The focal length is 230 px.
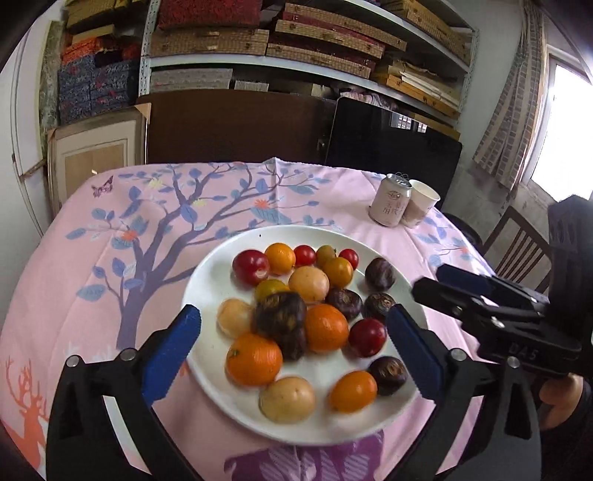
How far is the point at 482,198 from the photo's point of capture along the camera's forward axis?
3.691 ft

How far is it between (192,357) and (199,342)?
2.2cm

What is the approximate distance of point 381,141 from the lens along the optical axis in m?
1.040

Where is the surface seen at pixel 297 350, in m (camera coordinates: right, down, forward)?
(0.003, 0.088, 0.172)

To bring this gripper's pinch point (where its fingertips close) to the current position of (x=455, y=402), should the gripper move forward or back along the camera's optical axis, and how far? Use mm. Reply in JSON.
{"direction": "back", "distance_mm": 89}

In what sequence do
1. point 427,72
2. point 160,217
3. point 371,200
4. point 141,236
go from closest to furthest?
point 141,236 < point 160,217 < point 371,200 < point 427,72

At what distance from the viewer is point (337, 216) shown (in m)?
0.408

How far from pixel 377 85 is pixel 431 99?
37.6cm

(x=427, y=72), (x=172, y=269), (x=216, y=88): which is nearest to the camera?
(x=172, y=269)

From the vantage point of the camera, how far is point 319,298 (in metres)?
0.232

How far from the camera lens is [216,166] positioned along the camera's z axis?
46.8cm

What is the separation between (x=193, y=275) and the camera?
0.681ft

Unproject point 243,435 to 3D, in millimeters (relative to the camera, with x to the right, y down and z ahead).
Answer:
(-41, 158, 134)

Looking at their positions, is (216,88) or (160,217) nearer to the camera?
(160,217)

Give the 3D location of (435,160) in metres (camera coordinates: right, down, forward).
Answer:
(0.893, -0.523, 1.166)

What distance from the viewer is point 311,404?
13.9 centimetres

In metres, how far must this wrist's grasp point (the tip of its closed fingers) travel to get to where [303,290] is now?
0.102

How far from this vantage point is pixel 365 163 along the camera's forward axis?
3.606ft

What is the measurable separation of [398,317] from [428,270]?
0.300m

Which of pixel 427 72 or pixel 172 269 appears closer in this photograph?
pixel 172 269

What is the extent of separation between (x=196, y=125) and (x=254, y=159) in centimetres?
32.9

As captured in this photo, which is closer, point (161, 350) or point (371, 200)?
point (161, 350)

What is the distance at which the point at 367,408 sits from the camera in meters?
0.156

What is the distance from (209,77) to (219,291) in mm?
1041

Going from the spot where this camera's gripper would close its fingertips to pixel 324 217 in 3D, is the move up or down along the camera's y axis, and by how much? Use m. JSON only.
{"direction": "up", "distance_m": 0.081}

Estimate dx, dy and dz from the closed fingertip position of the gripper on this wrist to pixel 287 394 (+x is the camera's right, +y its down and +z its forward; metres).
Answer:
(-0.004, 0.071, 0.004)

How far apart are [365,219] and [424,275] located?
0.158m
